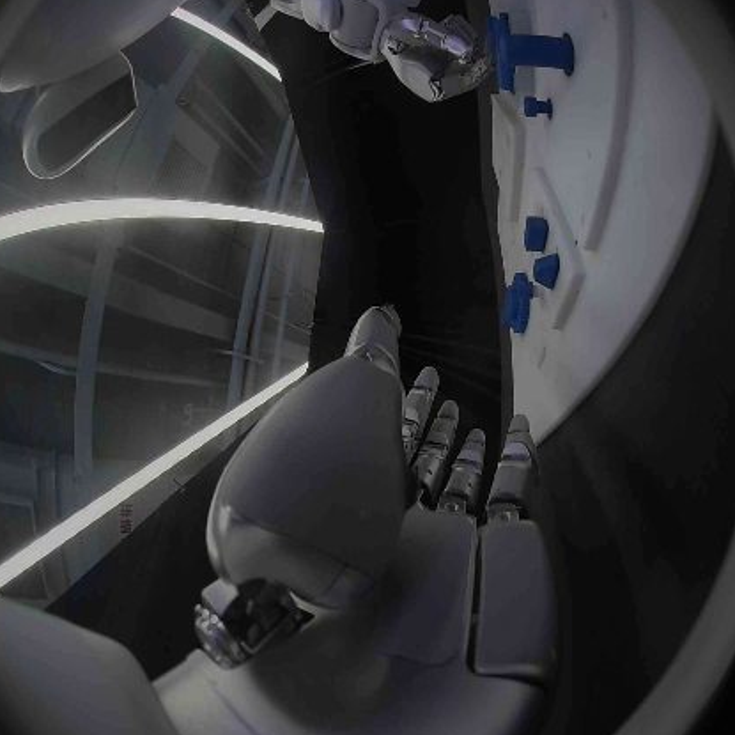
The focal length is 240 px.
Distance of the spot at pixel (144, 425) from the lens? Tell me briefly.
Depth: 5.1 feet.
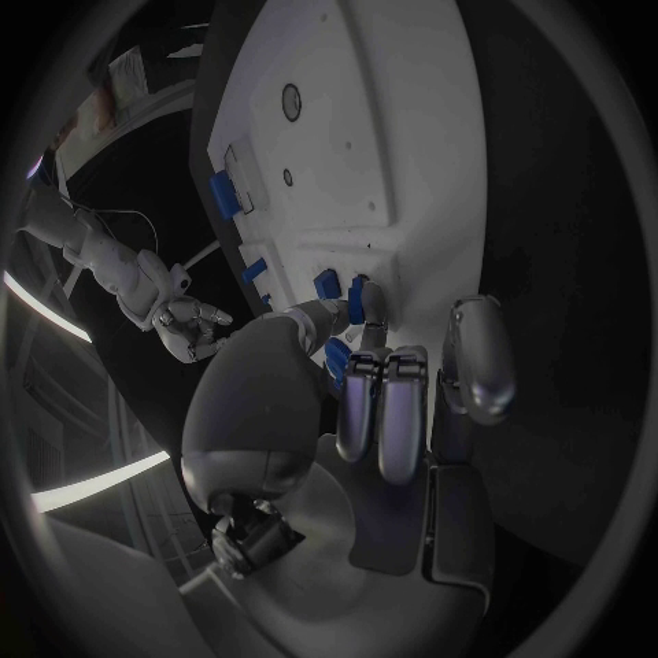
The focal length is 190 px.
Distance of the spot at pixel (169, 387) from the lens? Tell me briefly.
Depth: 3.3 feet.
